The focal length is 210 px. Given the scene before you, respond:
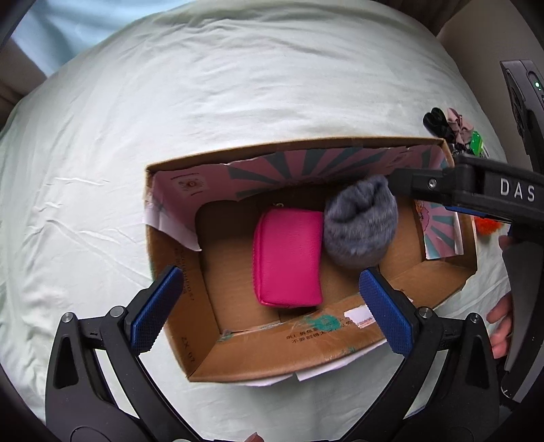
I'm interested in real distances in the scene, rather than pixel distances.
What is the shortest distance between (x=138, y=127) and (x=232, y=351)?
0.974 ft

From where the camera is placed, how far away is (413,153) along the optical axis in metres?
0.18

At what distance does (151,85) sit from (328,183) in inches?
12.33

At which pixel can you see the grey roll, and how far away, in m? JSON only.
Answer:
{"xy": [360, 226], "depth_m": 0.169}

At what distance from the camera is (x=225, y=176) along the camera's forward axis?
0.17 m

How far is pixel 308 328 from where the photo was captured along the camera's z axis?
165mm

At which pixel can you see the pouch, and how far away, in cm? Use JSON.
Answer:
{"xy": [288, 257], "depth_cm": 18.0}

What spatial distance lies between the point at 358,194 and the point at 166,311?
6.66 inches

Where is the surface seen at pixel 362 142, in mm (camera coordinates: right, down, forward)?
(78, -62, 159)

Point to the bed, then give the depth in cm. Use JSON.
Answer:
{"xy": [204, 102], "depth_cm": 24.6}

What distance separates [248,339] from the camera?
16.6 centimetres

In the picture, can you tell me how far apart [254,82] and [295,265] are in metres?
0.26

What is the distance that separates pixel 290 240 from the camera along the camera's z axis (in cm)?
18.3

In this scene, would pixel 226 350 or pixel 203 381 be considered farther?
pixel 226 350

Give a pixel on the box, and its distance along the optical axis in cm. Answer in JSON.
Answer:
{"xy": [190, 340], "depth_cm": 12.9}

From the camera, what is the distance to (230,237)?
20.9cm

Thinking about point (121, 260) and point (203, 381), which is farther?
point (121, 260)

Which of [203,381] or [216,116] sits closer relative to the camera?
[203,381]

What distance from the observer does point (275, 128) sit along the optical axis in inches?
9.65

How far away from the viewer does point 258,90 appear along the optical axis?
25.6cm

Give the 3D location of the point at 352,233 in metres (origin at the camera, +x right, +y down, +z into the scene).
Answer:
(0.069, 0.016, 0.170)
